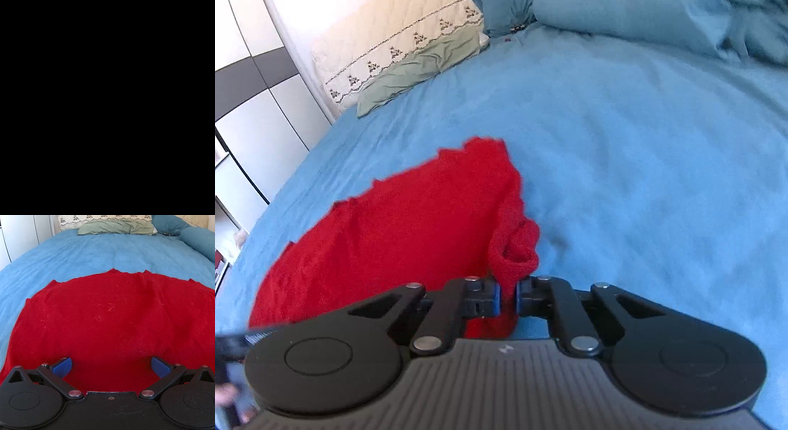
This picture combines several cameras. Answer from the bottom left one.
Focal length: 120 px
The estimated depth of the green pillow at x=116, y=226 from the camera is 77.3 centimeters.
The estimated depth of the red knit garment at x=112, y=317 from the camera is 15.5 centimeters.
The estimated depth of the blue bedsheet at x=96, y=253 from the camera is 40.0 centimeters.
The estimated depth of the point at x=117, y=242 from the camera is 53.3 centimeters.
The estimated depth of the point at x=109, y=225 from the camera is 77.2 centimeters.
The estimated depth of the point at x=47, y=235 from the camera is 107.2 centimeters.
